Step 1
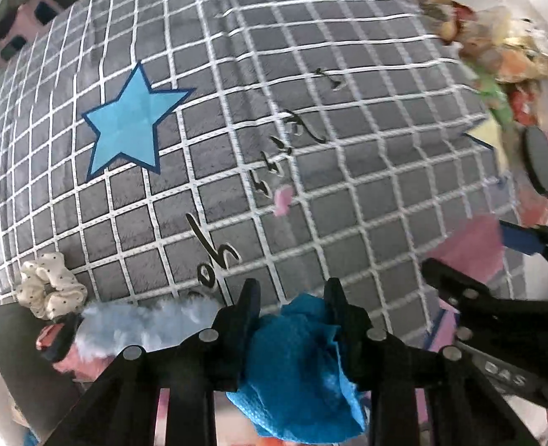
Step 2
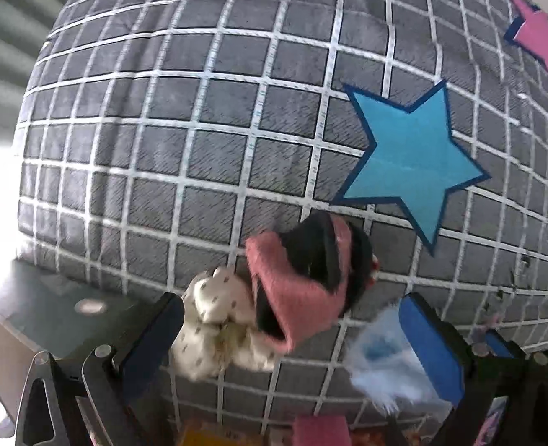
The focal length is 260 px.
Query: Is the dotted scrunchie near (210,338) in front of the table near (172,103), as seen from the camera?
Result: yes
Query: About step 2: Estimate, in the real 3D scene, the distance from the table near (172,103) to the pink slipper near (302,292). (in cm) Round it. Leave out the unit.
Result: 15
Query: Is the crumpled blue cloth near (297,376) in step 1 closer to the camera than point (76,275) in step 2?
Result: yes
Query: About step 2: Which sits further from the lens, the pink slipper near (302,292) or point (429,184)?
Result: point (429,184)
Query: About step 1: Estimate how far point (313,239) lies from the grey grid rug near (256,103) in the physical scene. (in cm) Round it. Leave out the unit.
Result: 13
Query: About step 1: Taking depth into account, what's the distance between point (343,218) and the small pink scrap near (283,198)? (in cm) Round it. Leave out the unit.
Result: 5
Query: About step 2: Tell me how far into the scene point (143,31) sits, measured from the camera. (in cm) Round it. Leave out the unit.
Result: 15
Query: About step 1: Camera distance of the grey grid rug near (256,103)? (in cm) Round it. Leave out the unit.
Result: 22
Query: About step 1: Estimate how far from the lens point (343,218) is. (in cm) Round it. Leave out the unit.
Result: 21
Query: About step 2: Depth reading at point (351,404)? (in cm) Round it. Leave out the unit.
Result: 18
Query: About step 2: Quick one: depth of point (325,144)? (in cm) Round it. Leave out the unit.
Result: 16
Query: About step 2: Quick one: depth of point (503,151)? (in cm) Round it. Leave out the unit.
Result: 15
